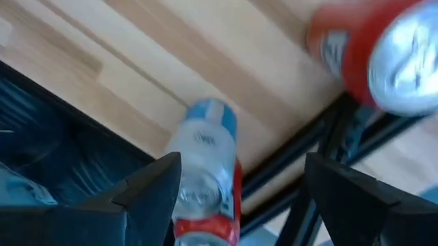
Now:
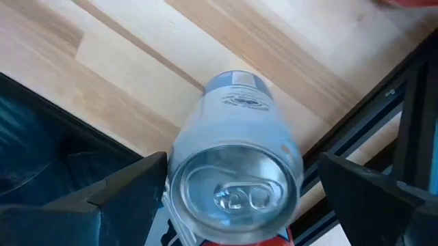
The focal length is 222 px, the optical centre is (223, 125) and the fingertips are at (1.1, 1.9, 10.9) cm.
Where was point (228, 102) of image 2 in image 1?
[196, 137]
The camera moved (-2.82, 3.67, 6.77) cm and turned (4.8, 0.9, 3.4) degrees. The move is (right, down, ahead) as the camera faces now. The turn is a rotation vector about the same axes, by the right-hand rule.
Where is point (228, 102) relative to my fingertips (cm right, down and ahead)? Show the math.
In image 1: (196, 137)
Lens distortion: small
Corrected for the turn = (196, 137) rotated by (-4.8, -0.9, -3.4) degrees = (194, 158)
Shift in y = 158 - 102 = 56 px
Pixels from centre = 158 - 125 = 33 px
Depth = (focal length · move down - pixels from centre · move ahead) / shift = (222 · 3.67 - 33 · 6.77) / 56 = (814.74 - 223.41) / 56 = 591.33 / 56 = 10.6 cm
Right of the camera = (x - centre x) · depth / focal length = (228 - 223) · 10.6 / 222 = 0.2 cm
Down from the camera = (y - centre y) · depth / focal length = (102 - 125) · 10.6 / 222 = -1.1 cm
From the fingertips = (right, down, depth) - fingertips = (0.2, -1.1, 10.6) - (1.1, 1.9, 10.9) = (-0.9, -3.0, -0.3) cm
Would the fingertips close on that exact spot? no
